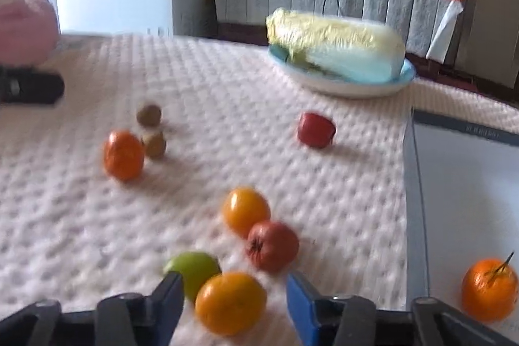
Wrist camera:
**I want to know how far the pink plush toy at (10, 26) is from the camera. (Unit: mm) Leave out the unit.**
446

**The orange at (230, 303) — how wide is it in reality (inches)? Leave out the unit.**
1.4

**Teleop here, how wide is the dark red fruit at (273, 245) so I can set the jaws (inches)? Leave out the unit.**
1.2

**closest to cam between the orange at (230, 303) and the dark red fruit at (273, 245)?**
orange

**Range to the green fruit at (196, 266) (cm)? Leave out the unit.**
20.7

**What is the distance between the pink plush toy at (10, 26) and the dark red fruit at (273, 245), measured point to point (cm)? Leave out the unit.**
48.9

